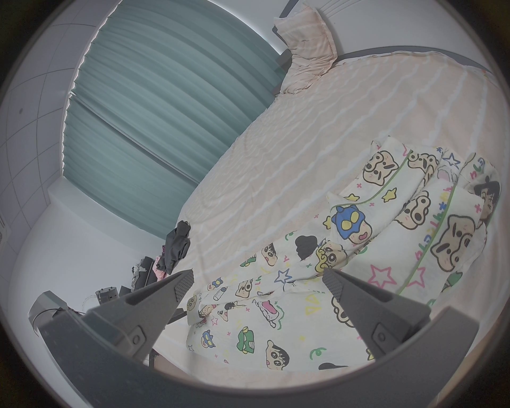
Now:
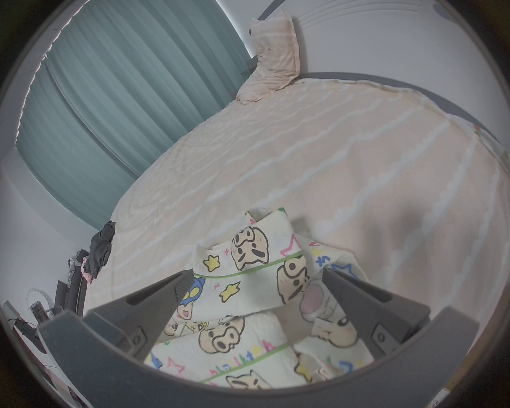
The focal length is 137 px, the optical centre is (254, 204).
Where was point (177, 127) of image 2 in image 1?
[228, 132]
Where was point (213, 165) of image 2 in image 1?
[304, 135]
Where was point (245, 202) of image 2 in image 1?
[361, 145]
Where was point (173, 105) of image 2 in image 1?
[220, 112]
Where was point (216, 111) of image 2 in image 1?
[263, 108]
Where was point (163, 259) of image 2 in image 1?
[286, 214]
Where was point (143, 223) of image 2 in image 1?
[235, 203]
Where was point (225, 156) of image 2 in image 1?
[313, 126]
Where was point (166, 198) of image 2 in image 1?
[258, 175]
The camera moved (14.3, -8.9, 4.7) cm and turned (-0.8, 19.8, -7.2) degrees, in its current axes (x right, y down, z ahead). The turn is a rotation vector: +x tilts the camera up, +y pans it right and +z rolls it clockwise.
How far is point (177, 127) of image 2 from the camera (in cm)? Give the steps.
Same point in image 1: (228, 132)
Lens distortion: too large to triangulate
Depth by eye ≈ 115.0 cm
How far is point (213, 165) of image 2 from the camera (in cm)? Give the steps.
Same point in image 1: (304, 135)
Lens distortion: too large to triangulate
Depth by eye ≈ 33.6 cm
